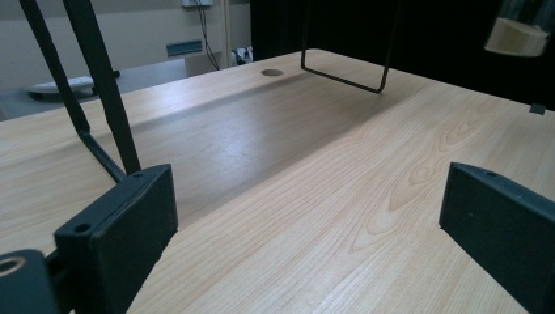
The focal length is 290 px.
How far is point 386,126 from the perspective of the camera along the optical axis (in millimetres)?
512

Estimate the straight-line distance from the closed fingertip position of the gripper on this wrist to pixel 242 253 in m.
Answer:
0.187

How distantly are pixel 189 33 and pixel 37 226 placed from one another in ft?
5.341

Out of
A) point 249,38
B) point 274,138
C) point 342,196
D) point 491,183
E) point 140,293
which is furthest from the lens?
point 249,38

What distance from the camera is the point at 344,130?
0.494 meters

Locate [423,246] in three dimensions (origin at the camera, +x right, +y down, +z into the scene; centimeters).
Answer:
(14.8, 9.1, 28.8)

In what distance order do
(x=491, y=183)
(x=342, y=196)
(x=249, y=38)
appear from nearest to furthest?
1. (x=491, y=183)
2. (x=342, y=196)
3. (x=249, y=38)

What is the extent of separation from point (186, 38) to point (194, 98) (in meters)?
1.301

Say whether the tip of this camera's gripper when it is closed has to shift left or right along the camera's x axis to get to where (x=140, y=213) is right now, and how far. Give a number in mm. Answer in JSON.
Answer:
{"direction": "left", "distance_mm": 44}

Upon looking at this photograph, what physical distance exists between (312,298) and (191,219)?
5.91 inches

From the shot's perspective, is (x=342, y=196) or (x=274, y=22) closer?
(x=342, y=196)

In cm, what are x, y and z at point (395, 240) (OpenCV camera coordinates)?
(12.3, 8.6, 29.5)

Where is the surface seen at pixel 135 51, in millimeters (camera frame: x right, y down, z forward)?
(-772, -576, 1536)

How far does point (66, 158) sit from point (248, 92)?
1.175ft

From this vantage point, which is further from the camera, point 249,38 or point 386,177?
point 249,38

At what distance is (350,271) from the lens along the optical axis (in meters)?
0.261

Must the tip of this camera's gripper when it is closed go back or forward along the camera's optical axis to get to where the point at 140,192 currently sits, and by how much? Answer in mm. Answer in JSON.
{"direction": "back", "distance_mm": 41}

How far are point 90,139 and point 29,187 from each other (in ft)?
0.355

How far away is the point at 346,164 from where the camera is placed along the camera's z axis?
16.05 inches

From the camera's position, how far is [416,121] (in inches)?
21.01

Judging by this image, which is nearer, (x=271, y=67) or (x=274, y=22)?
(x=271, y=67)

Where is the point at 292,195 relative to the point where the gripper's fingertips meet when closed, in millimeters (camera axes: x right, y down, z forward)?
(8, 39, 234)

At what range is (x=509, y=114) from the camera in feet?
1.887

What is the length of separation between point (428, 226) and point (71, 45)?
1646mm

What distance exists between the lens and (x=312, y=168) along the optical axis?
0.396 m

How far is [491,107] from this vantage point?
60.3cm

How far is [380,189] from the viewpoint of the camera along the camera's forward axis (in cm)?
36.3
